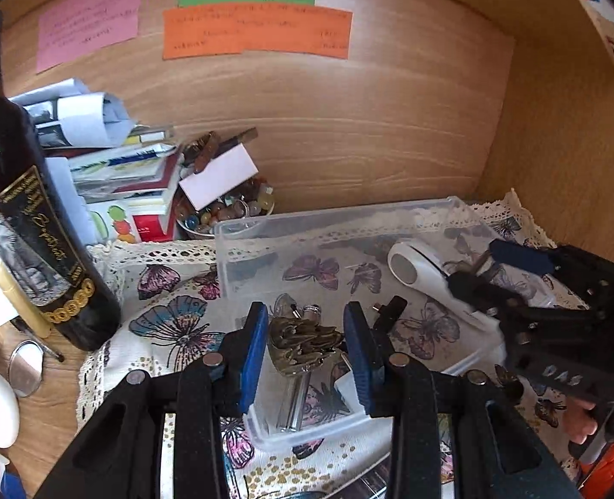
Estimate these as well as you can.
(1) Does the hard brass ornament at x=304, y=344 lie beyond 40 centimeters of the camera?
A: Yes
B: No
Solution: B
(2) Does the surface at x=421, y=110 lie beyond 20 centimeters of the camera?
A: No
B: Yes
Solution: B
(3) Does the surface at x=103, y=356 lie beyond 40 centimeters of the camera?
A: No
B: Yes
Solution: A
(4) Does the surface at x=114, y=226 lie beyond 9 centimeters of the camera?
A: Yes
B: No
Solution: A
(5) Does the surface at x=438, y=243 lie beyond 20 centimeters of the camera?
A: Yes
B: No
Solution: A
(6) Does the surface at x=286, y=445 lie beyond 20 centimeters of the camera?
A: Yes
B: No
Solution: B
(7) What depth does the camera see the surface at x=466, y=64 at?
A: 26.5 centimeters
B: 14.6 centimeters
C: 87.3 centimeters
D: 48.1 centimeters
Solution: A
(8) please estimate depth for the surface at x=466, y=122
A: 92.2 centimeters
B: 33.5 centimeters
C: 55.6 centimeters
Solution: B
